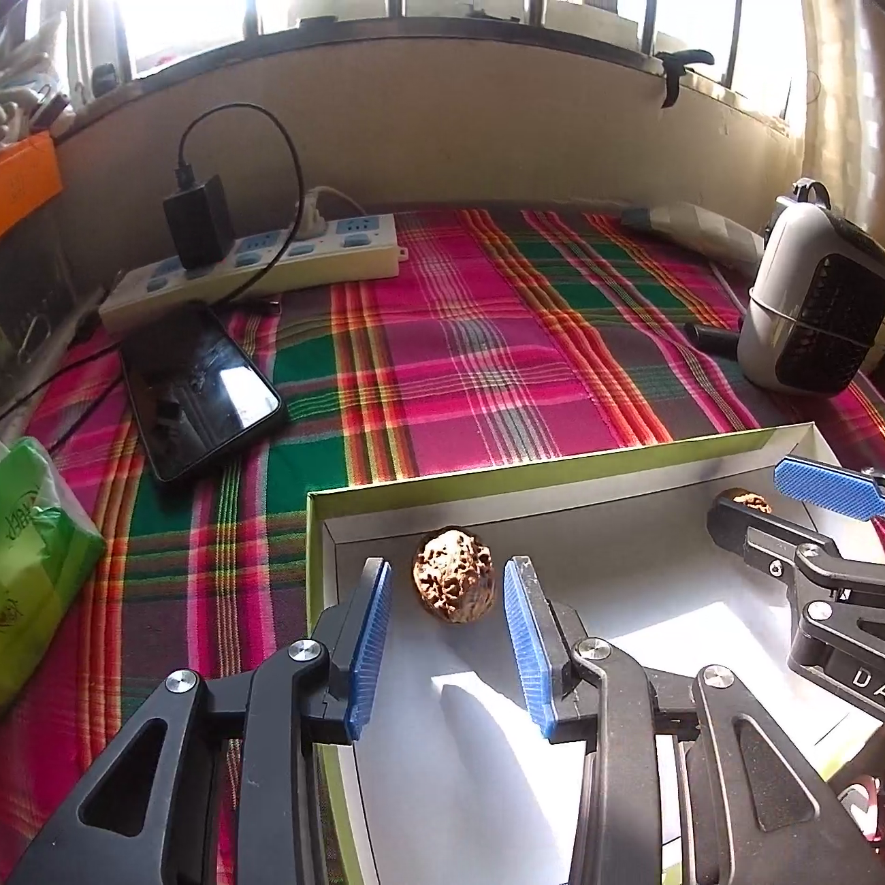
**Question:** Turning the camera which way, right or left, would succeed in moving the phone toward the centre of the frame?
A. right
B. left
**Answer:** B. left

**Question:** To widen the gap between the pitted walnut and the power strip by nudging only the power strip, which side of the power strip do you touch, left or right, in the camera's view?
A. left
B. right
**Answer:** B. right

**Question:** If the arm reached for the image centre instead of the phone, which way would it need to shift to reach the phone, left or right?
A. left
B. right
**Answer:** A. left

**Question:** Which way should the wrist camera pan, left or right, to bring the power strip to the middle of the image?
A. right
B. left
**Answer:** B. left

